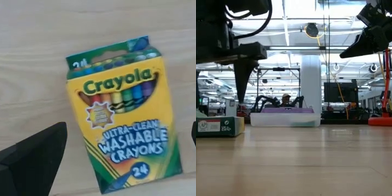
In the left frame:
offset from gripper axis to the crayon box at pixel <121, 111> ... Left by 0.2 inches, up by 0.0 inches
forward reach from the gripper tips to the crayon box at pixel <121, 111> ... 1.1 inches
